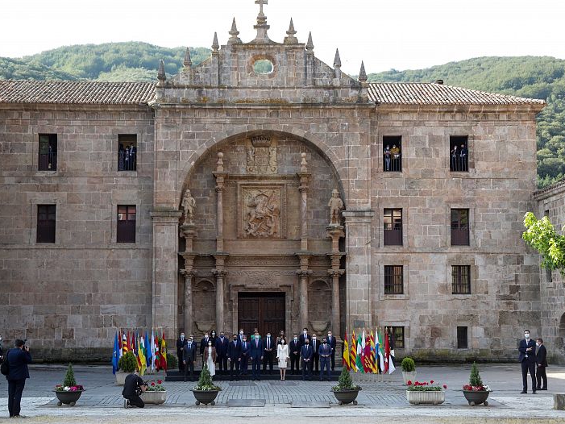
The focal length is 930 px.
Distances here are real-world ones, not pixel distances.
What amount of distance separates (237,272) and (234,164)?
13.9 ft

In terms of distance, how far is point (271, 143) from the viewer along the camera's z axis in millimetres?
36716

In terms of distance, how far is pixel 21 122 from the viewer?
36.2 meters

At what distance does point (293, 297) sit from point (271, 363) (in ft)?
17.1

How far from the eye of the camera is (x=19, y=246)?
3569 centimetres

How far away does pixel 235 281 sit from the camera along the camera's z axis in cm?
3632

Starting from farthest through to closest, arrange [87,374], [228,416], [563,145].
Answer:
[563,145] → [87,374] → [228,416]

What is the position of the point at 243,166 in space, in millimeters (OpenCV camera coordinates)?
(-1523, -1793, 36699)

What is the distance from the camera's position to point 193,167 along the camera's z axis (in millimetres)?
35919

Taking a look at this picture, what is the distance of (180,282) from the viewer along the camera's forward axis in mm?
36004

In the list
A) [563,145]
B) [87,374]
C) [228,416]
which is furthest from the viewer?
[563,145]

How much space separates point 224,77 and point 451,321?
1284 centimetres

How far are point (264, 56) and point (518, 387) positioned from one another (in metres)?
16.4

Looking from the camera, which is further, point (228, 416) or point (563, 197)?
point (563, 197)

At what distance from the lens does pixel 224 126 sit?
3603 cm

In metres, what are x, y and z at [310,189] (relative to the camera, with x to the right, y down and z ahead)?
(1.11, -0.90, 36.62)

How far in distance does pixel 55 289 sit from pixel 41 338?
1923 millimetres

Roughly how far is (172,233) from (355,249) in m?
6.95

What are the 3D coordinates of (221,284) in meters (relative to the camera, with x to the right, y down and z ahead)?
(-2.35, 2.77, 35.81)

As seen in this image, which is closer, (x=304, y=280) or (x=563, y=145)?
(x=304, y=280)

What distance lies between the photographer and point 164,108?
35682 mm

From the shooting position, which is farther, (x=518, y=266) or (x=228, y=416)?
(x=518, y=266)

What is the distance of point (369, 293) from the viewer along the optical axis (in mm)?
35307
